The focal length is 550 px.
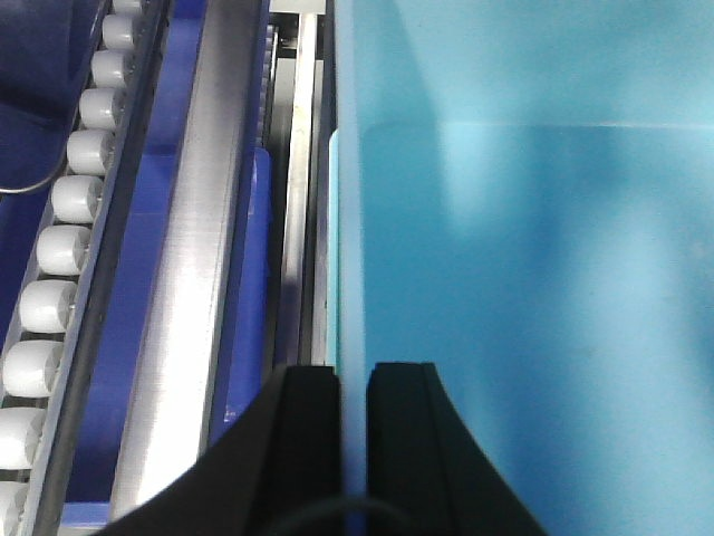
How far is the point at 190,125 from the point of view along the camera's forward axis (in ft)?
1.09

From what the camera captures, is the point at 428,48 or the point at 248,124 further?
the point at 248,124

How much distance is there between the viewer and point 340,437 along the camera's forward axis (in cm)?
9.1

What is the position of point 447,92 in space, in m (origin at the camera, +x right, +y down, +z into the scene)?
(0.044, -0.060, 0.222)

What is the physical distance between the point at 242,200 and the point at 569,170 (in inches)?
7.16

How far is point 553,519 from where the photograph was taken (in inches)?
7.78

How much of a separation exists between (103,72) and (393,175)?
26.7cm

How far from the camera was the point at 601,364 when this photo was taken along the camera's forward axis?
20.7 cm

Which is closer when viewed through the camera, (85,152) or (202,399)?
(202,399)

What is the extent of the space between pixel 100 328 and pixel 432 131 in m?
0.22

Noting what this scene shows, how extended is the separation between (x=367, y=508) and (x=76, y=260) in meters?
0.30

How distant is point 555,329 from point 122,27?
36.6cm

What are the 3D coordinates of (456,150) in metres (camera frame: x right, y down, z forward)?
(0.049, -0.038, 0.230)

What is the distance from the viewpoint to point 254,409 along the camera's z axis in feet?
0.30

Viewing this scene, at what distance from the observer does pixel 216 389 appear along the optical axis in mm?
267

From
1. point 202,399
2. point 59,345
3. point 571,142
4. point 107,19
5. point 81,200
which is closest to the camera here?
point 571,142

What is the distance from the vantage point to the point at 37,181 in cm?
34.5

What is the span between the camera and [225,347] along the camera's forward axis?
0.920 ft

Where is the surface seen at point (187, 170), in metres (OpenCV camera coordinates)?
(-0.087, -0.040, 0.318)

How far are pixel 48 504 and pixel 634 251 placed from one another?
289mm

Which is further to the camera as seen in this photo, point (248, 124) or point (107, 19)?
point (107, 19)

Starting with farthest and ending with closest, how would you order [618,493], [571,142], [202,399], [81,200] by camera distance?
[81,200] → [202,399] → [571,142] → [618,493]

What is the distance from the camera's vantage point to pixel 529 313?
0.695ft
